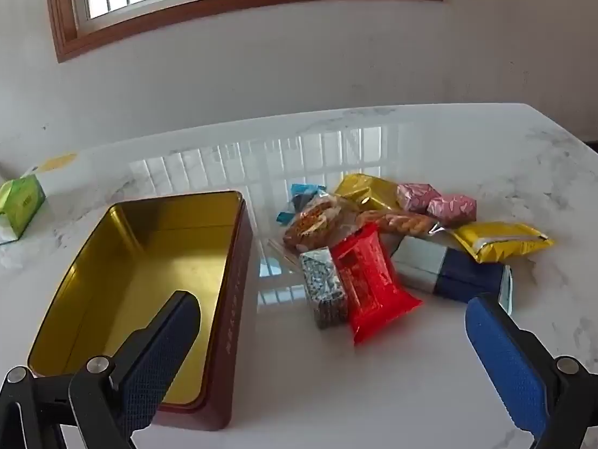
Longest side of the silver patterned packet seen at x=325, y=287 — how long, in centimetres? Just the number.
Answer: 6.8
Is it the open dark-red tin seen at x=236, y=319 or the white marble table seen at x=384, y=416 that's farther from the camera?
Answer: open dark-red tin
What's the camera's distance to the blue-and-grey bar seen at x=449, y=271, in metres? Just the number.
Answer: 0.278
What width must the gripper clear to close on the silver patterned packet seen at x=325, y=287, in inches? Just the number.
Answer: 1.1
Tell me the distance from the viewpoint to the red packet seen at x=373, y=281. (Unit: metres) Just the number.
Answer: 0.266
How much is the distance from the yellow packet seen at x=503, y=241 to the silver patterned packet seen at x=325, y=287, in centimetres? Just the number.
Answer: 17.1
